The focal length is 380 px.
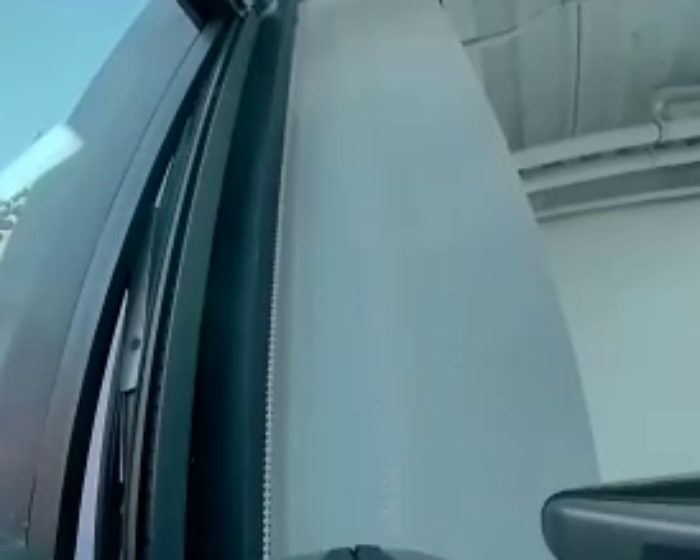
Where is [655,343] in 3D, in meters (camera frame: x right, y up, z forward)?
(1.369, -0.226, 1.456)

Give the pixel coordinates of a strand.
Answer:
(266, 405)

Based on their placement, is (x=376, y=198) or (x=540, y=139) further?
(x=540, y=139)

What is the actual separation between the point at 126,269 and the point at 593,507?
37.5 cm

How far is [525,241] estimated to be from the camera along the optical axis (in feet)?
0.901

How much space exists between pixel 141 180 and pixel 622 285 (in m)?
1.979

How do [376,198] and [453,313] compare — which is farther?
[376,198]

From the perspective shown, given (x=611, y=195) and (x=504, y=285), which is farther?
(x=611, y=195)

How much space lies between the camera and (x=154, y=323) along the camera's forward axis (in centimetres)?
26.3

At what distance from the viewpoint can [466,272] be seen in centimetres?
28.1

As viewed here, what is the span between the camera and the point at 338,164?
396 mm

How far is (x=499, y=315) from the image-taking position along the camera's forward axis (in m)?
0.254

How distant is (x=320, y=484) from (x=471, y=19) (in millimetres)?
1576

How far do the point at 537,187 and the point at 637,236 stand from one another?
633 millimetres

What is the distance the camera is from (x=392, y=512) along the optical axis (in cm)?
21.4

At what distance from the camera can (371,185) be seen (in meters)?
0.362

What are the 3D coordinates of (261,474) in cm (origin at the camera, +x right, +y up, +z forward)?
(-6.4, -13.8, 24.8)

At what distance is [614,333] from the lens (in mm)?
1547
